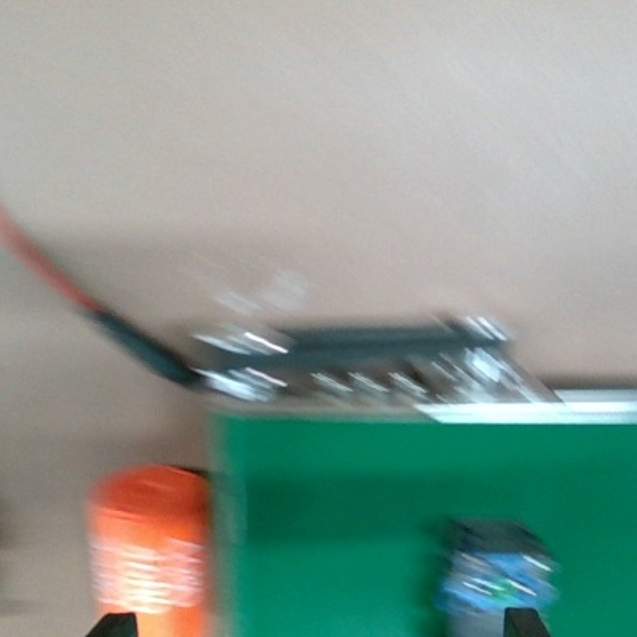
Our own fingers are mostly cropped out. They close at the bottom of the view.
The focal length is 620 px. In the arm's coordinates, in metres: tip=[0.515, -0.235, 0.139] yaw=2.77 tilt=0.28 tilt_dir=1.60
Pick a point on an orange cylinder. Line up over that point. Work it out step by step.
Orange cylinder: at (147, 510)
Going straight down, the gripper lands at: (313, 482)
Gap right in the image ≈ -0.071 m
Gap up in the image ≈ -0.024 m
Image right, in the arm's axes = (cos(yaw), sin(yaw)) = (cos(2.77), sin(2.77)) = (-0.932, 0.363)
Image up, in the arm's axes = (-sin(yaw), cos(yaw)) = (-0.363, -0.932)
Move = gap right * image right + gap up * image up = -0.071 * (-0.932, 0.363) + (-0.024) * (-0.363, -0.932) = (0.075, -0.003) m
Goal = tip + move = (0.515, -0.235) + (0.075, -0.003) = (0.590, -0.238) m
Length of the move = sqrt(0.075^2 + (-0.003)^2) = 0.075 m
Lined up to begin with (within 0.02 m)? 0.075 >= 0.02, so no
